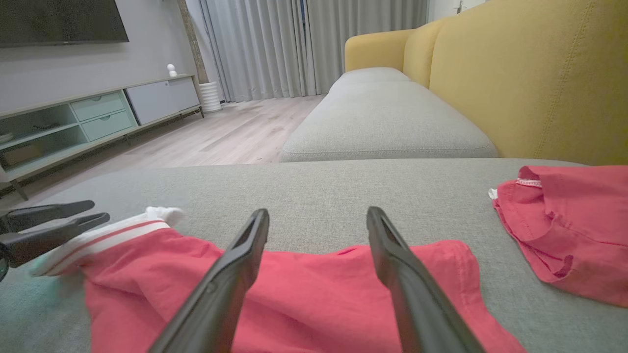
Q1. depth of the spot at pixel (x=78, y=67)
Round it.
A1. Roughly 188 cm

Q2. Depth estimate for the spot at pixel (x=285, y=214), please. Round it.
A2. Roughly 29 cm

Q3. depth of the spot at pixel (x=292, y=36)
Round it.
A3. Roughly 327 cm

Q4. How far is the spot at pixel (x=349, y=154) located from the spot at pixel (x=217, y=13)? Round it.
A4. Roughly 391 cm

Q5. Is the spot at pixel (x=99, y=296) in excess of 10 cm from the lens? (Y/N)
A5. Y

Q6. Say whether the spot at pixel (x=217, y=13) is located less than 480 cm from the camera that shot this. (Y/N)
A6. Y

